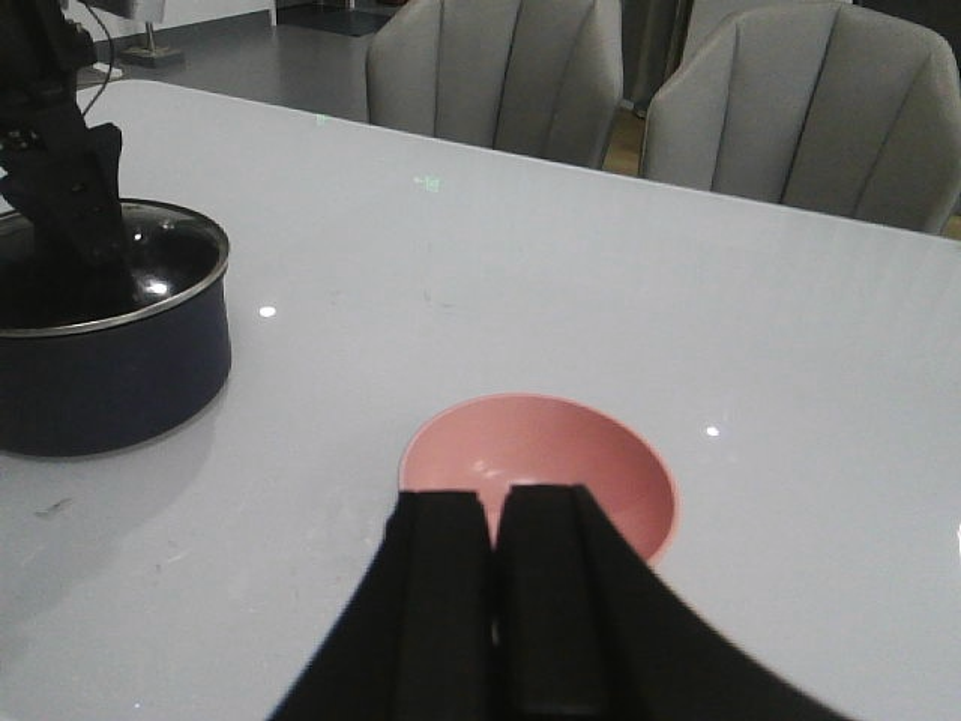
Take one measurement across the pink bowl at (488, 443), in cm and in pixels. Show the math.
True span ≈ 13.2 cm
Opposite edges: (405, 450), (674, 489)
Span in the image = √((674 - 405)² + (489 - 450)²) = 272 px
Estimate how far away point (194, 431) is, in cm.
44.8
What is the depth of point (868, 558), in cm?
40.4
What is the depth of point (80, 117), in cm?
38.2
